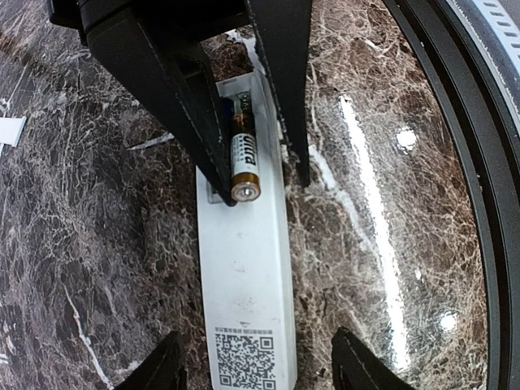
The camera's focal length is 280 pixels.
Prompt: Which horizontal and vertical shift centers the end effector on the battery at (244, 154)? I need it in centimeters. A rough figure will do. Spell it out.
Response: left: one centimetre, then up: six centimetres

Prompt: What's the depth to the battery at (244, 154)? I need it in centimeters. A rough figure will do. Spell it out.
Response: eleven centimetres

